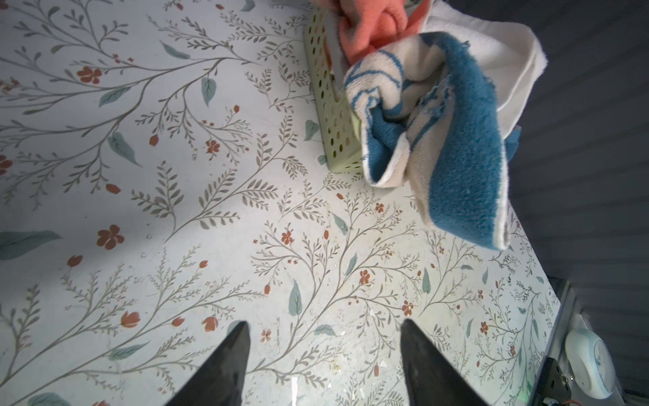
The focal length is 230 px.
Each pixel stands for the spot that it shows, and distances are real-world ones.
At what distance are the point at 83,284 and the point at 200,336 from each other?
89 millimetres

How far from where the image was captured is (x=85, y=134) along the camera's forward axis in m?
0.184

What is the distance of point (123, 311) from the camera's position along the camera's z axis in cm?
17.0

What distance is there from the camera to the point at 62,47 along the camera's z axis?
190mm

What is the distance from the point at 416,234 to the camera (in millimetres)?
334

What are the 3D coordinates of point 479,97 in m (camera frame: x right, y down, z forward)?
(0.109, -0.070, 0.161)

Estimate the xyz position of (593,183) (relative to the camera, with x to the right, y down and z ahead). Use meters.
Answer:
(0.523, -0.035, 0.442)

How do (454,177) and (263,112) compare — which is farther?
(263,112)

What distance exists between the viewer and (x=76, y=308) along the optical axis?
15.9cm

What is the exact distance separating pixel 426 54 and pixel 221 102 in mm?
203

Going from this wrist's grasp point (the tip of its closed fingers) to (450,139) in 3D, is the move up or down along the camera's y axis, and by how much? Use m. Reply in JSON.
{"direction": "up", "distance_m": 0.095}

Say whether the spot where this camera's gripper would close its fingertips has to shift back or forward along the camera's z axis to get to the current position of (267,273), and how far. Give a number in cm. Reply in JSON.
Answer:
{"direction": "forward", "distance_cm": 13.1}

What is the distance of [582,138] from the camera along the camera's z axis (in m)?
0.432

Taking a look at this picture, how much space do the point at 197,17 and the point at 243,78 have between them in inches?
3.02

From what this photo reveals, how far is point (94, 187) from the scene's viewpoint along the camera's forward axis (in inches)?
7.03

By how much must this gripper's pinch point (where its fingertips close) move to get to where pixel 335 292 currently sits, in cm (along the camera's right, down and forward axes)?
(1.2, 4.2, 15.9)

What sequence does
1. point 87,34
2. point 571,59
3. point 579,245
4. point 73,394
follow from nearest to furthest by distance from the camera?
point 73,394
point 87,34
point 571,59
point 579,245

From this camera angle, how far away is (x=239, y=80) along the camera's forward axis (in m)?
0.259

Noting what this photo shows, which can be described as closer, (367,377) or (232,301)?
(232,301)

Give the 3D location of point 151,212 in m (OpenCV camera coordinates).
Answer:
(-0.147, 0.007, 0.192)

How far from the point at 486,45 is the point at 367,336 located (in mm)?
308

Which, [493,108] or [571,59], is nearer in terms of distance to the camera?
[493,108]

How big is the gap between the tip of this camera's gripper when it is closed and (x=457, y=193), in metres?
0.136

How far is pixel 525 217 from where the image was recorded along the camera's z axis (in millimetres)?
547

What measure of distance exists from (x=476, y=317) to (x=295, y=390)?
29.8 centimetres

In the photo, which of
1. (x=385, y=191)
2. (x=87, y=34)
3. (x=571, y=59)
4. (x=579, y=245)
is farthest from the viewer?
(x=579, y=245)

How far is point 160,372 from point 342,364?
0.533 feet
